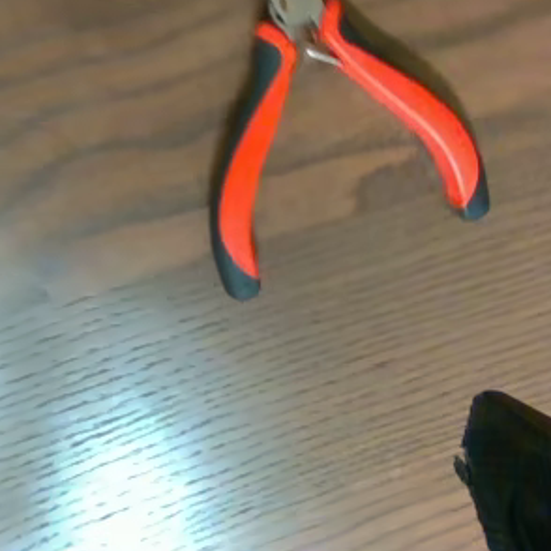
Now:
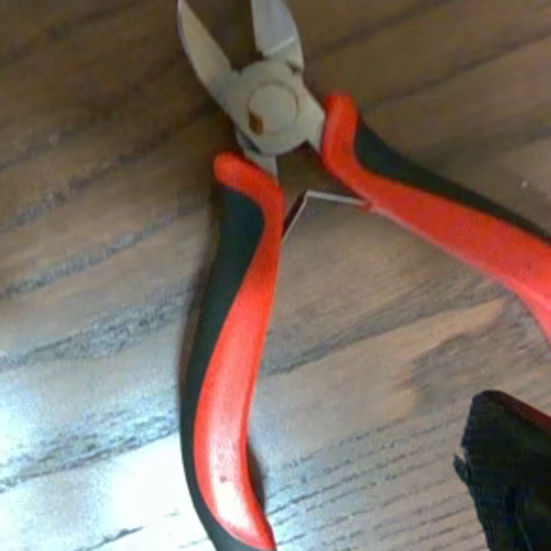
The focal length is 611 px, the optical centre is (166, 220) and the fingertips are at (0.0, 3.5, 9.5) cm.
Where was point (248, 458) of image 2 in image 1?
[252, 223]
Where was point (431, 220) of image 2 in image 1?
[383, 78]
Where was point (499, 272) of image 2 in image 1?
[418, 118]
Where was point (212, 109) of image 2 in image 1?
out of view
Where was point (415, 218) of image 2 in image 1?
[373, 74]
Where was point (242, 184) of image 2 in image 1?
[272, 38]
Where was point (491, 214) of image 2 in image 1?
[417, 82]
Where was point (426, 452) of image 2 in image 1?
[358, 242]
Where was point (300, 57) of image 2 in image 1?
out of view
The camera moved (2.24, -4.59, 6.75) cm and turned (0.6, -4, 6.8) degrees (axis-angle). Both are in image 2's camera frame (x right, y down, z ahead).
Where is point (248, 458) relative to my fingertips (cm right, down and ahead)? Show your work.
In image 1: (252, 223)
Lens distortion: small
Without the rotation = (252, 223) rotated by (-0.6, 4, -6.8) degrees = (296, 217)
Parallax in y = 217 − 458 = -241 px
Pixels from centre = 217 − 220 = -3 px
Depth = (focal length × move down − pixels from centre × move ahead) / parallax = (611 × (-4.59) − (-3) × 6.75) / (-241) = (-2804.49 − (-20.25)) / (-241) = -2784.24 / (-241) = 11.6 cm
Right of the camera = (x − centre x) × depth / focal length = (248 − 166) × 11.6 / 611 = 1.6 cm
Down from the camera = (y − centre y) × depth / focal length = (458 − 220) × 11.6 / 611 = 4.5 cm
Offset = (right, down, depth) − fingertips = (1.6, 4.5, 11.6) − (0.0, 3.5, 9.5) = (1.6, 1.0, 2.1) cm
Between the fingers? maybe
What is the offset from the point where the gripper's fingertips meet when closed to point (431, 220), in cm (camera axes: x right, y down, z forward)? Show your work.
In image 1: (383, 78)
Lens distortion: small
Without the rotation = (383, 78) rotated by (-0.6, 4, -6.8) degrees = (413, 53)
Parallax in y = 53 − 220 = -167 px
Pixels from centre = 53 − 220 = -167 px
Depth = (focal length × move down − pixels from centre × move ahead) / parallax = (611 × (-4.59) − (-167) × 6.75) / (-167) = (-2804.49 − (-1127.25)) / (-167) = -1677.24 / (-167) = 10.0 cm
Right of the camera = (x − centre x) × depth / focal length = (431 − 166) × 10.0 / 611 = 4.3 cm
Down from the camera = (y − centre y) × depth / focal length = (220 − 220) × 10.0 / 611 = 0.0 cm
Offset = (right, down, depth) − fingertips = (4.3, 0.0, 10.0) − (0.0, 3.5, 9.5) = (4.3, -3.5, 0.5) cm
Between the fingers? no
